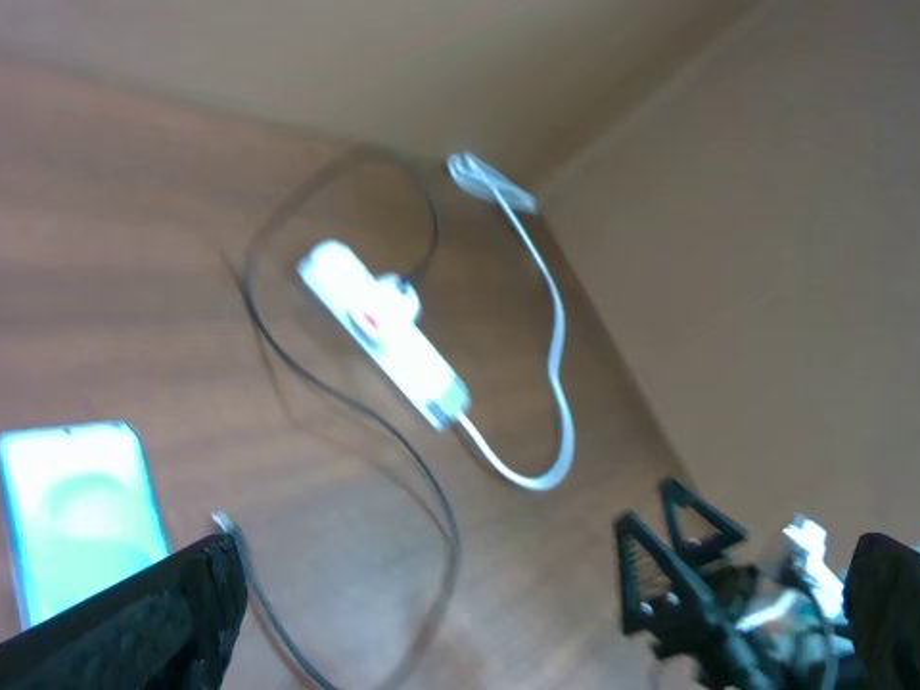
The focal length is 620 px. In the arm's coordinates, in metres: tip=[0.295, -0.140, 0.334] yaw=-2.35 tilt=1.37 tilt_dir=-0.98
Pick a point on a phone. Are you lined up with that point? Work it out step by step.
Phone: at (85, 526)
Spot straight below the gripper: below the image
Gap right in the image ≈ -0.025 m
Gap up in the image ≈ 0.139 m
Image right, in the arm's axes = (cos(yaw), sin(yaw)) = (cos(-2.35), sin(-2.35)) = (-0.703, -0.711)
Image up, in the arm's axes = (-sin(yaw), cos(yaw)) = (0.711, -0.703)
Move = gap right * image right + gap up * image up = -0.025 * (-0.703, -0.711) + 0.139 * (0.711, -0.703) = (0.116, -0.080) m
Goal = tip + move = (0.295, -0.140) + (0.116, -0.080) = (0.411, -0.220) m
Distance to move = sqrt(0.116^2 + (-0.080)^2) = 0.141 m
Lined up (within 0.02 m)? 0.141 >= 0.02, so no
